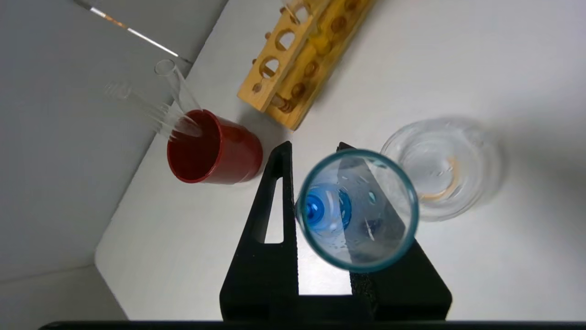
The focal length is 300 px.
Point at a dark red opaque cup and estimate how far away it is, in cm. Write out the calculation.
Pixel: (206, 156)
Opposite edges: (167, 145), (261, 148)
Apparent size = sqrt((261 - 167)^2 + (148 - 145)^2) = 94 px
True size: about 11.0 cm
Depth = focal length * true size / apparent size = 300 * 11.0 / 94 = 35.1 cm
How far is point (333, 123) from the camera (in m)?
0.347
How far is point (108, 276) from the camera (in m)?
0.504
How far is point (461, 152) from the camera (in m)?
0.283
